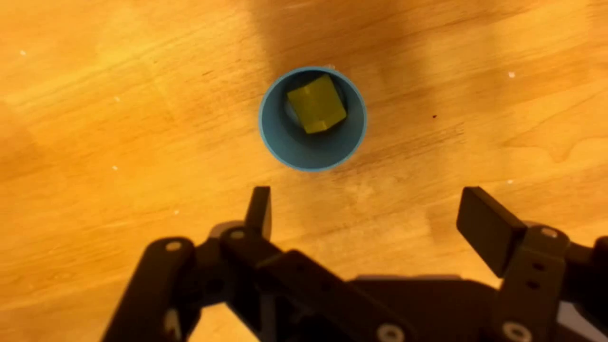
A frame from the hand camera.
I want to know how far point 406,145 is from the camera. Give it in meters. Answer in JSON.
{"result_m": 0.348}
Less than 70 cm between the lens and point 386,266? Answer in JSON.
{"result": true}
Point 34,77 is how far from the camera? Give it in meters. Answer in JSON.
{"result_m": 0.337}
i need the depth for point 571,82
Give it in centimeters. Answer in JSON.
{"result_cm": 31.9}
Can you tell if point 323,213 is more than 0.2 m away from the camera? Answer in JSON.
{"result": true}
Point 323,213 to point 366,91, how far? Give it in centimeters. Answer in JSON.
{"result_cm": 13.6}
